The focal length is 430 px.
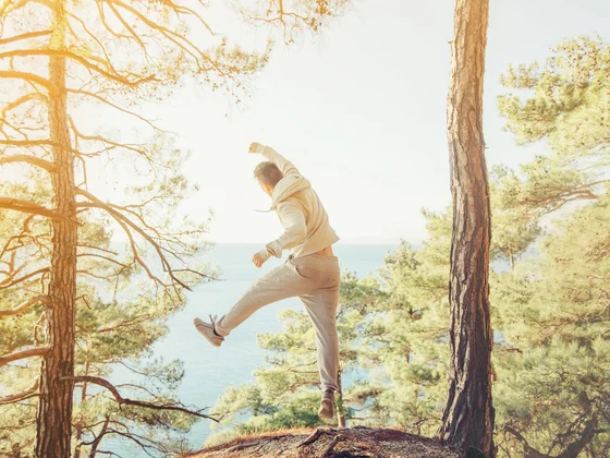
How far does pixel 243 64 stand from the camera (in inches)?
148

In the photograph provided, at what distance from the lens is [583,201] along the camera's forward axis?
21.8 ft

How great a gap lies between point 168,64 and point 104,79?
61 centimetres

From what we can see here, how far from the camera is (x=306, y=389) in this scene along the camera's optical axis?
9773 millimetres

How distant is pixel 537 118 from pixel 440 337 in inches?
207

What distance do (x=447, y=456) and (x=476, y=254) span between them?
1201 mm

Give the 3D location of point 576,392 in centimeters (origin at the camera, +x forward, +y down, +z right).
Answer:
(390, 149, 249)

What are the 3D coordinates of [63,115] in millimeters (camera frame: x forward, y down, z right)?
(3547, -939, -1990)

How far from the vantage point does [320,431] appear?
99.8 inches

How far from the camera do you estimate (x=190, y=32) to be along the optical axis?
3.70 metres

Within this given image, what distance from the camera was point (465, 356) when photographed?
266 cm

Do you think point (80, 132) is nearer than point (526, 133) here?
Yes

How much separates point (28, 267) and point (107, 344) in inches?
73.7

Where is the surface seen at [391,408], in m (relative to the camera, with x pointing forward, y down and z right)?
(8.23, 3.45, 1.67)

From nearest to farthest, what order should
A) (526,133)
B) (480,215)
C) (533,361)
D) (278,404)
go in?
(480,215) → (533,361) → (526,133) → (278,404)

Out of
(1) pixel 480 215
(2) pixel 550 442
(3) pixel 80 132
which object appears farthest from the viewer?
(3) pixel 80 132

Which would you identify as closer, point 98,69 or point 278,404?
point 98,69

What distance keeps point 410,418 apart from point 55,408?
587 centimetres

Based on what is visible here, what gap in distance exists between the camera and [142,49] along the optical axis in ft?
12.4

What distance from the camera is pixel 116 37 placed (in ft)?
12.5

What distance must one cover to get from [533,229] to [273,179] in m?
9.92

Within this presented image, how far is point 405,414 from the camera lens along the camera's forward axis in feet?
24.1
